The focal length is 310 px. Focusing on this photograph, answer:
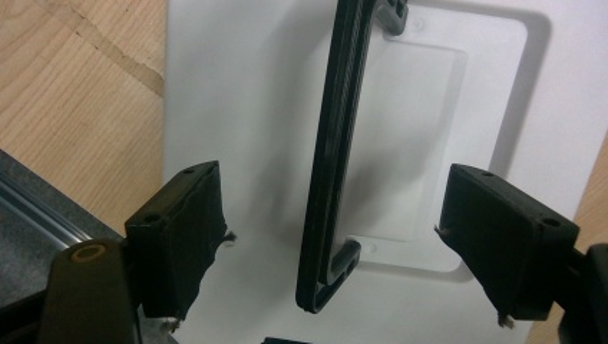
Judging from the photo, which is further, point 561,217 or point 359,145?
point 359,145

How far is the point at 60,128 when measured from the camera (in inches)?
6.38

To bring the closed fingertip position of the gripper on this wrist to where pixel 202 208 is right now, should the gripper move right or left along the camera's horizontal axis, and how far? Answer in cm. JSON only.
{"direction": "left", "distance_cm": 3.7}

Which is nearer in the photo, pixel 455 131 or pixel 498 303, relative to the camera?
pixel 498 303

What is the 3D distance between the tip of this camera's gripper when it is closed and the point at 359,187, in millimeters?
28

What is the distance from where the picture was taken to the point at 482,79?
0.414 ft

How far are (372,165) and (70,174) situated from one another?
0.524ft

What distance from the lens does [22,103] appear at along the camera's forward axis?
0.160m

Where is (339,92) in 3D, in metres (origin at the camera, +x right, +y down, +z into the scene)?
(0.009, -0.022, 0.084)

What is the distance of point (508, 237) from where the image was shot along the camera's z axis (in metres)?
0.073

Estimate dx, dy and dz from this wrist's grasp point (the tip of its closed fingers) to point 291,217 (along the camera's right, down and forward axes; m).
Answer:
(-0.015, 0.013, 0.028)

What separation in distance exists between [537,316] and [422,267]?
2.94 inches

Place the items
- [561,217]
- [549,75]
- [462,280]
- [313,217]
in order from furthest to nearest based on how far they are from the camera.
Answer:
[462,280] → [549,75] → [313,217] → [561,217]

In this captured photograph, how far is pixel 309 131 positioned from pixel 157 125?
8.2 cm

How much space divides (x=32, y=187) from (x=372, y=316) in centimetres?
106.6

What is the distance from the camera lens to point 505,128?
130mm

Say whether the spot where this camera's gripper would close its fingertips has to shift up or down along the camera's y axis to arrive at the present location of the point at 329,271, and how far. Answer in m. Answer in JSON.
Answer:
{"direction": "down", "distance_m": 0.027}

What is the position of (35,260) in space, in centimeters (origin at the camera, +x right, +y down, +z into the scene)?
(-79.3, 25.9, 91.1)

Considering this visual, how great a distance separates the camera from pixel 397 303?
14.8 centimetres

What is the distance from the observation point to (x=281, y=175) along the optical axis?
5.39 inches

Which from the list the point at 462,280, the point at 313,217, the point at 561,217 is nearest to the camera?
the point at 561,217

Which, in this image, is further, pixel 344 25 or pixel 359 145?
pixel 359 145

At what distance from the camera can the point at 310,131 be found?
0.132m

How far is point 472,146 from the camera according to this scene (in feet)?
0.434

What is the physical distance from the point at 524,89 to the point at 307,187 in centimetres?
9.7

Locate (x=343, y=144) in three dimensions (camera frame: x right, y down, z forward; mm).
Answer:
(11, -8, 90)

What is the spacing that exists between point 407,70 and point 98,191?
16.9cm
